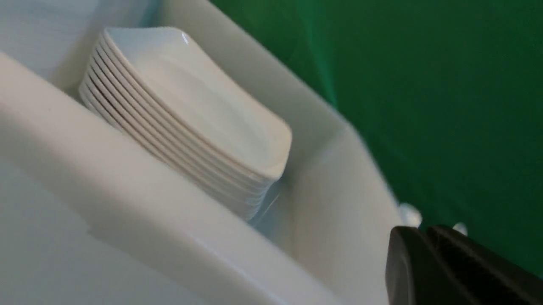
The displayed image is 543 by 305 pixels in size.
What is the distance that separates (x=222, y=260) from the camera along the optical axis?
0.141 m

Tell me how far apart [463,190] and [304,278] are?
2.229 feet

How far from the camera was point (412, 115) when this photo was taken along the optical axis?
2.233 feet

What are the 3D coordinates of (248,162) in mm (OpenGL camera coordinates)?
(-25, -6, -380)

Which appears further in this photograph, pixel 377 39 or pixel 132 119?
pixel 377 39

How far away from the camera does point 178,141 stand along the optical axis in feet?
1.192

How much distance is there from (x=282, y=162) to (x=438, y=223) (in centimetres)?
46.4

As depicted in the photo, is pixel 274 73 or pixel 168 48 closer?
pixel 168 48

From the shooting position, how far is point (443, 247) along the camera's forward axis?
3.97 inches

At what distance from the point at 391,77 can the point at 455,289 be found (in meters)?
0.610

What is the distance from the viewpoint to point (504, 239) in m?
0.792

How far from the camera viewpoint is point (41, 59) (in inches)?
13.02

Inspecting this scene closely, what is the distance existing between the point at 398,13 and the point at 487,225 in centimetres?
46.6

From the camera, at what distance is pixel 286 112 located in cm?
63.8

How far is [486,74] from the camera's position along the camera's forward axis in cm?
64.6

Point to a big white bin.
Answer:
(127, 181)

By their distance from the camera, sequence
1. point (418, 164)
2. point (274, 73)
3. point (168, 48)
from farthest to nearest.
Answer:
1. point (418, 164)
2. point (274, 73)
3. point (168, 48)

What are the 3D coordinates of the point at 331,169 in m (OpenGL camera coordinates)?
(0.092, -0.019, -0.601)
